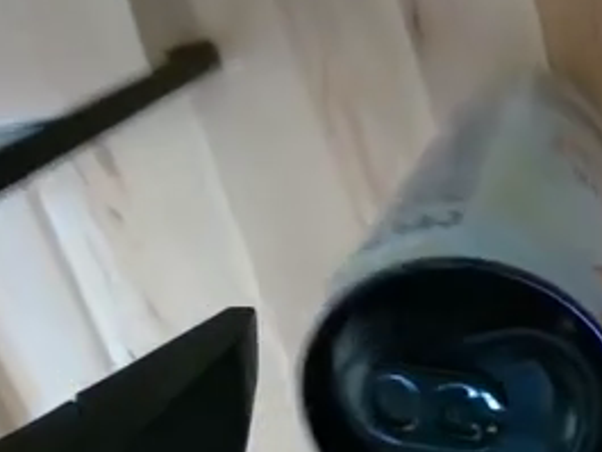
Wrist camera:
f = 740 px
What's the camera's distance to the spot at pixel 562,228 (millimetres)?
119
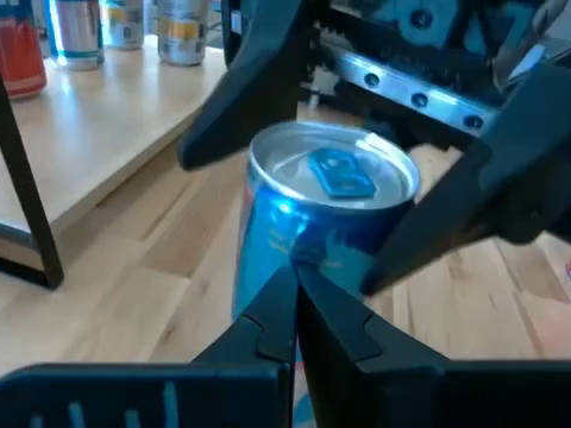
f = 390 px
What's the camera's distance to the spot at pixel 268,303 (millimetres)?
79
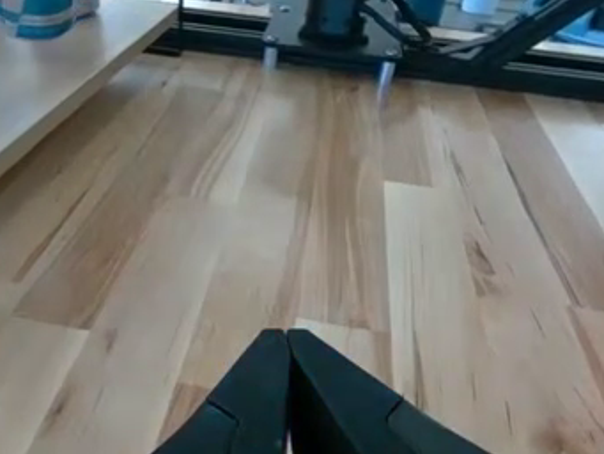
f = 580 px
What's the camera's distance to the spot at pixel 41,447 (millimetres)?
193
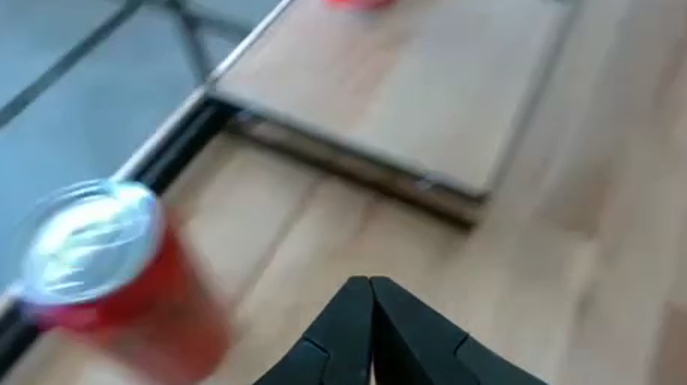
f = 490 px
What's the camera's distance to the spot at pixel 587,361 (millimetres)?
269
